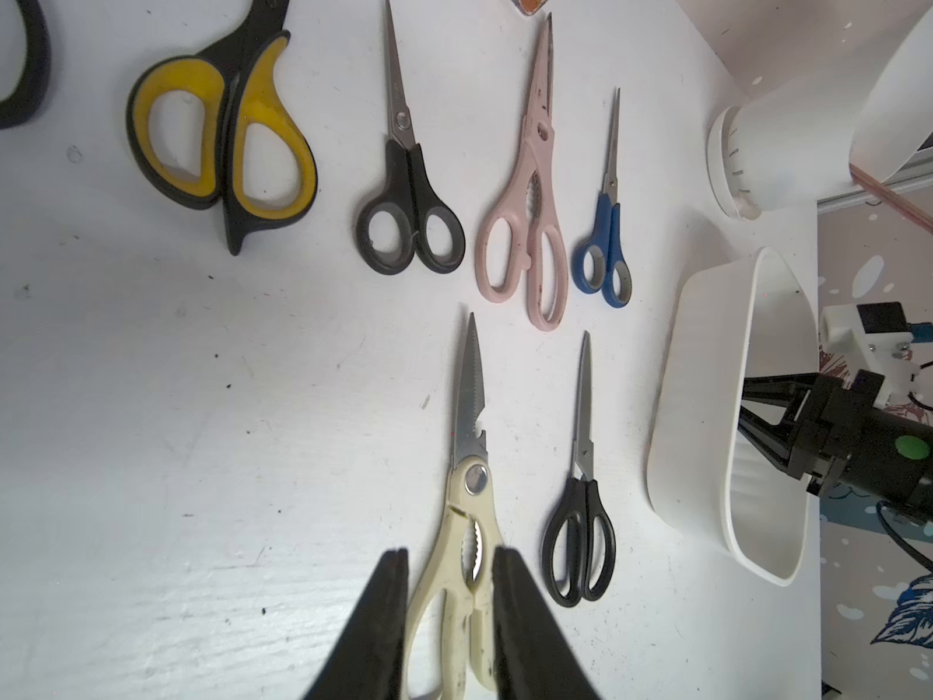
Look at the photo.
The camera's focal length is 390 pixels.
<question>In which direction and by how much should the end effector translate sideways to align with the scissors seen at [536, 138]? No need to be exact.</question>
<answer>From here, 56 mm right.</answer>
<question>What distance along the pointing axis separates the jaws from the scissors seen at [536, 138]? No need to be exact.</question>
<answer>225 mm more.</answer>
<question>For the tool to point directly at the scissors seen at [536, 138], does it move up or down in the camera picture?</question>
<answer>Go up.</answer>
